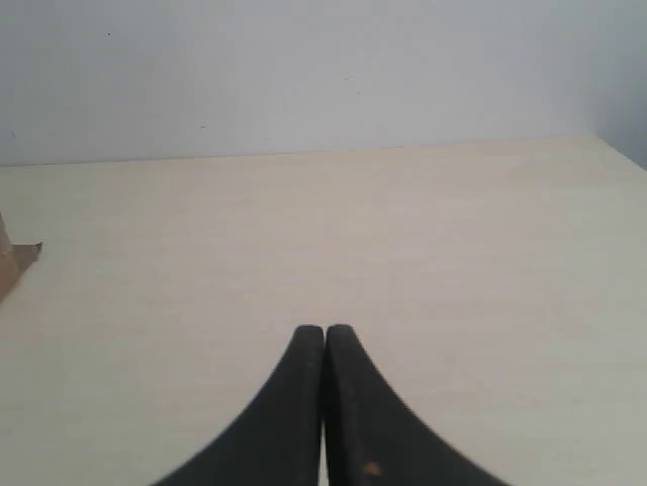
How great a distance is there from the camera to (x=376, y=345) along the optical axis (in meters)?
0.378

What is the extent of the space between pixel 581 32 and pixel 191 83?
1.606 feet

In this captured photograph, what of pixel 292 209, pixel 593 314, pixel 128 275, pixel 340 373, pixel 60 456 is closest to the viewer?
pixel 340 373

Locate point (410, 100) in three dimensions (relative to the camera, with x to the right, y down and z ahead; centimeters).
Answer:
(11.7, -16.1, 65.9)

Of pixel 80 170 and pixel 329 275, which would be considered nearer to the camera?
pixel 329 275

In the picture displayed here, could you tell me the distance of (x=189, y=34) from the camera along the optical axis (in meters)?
0.595

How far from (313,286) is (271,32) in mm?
329

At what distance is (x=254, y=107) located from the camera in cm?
65.0

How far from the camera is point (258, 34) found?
1.967 ft

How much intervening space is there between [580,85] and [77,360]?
0.662 m

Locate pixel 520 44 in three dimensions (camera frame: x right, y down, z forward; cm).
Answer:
(24.6, -22.2, 62.6)

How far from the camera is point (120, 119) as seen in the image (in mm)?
648

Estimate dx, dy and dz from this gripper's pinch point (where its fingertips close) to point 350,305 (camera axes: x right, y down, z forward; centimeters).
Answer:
(2.4, 3.7, 29.7)

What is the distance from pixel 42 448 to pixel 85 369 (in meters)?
0.063

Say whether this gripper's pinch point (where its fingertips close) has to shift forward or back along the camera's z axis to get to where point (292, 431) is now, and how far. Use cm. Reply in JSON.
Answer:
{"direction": "back", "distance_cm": 4.7}

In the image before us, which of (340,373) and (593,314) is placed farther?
(593,314)

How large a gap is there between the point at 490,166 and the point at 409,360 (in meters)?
0.353

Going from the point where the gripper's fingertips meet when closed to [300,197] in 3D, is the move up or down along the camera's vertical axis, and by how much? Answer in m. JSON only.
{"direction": "up", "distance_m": 0.061}

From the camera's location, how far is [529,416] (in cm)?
32.2

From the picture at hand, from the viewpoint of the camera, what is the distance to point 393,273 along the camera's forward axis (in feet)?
1.483

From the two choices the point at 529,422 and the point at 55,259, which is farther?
the point at 55,259

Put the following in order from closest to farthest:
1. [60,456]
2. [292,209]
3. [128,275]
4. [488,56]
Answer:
[60,456], [128,275], [292,209], [488,56]

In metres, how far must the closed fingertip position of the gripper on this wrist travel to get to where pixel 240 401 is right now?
0.241

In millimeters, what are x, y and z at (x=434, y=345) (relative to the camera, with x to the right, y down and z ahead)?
(84, 92, 376)

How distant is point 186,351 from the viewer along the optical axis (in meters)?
0.378

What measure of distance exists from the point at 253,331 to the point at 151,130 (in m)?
0.377

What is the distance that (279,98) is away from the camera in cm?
64.5
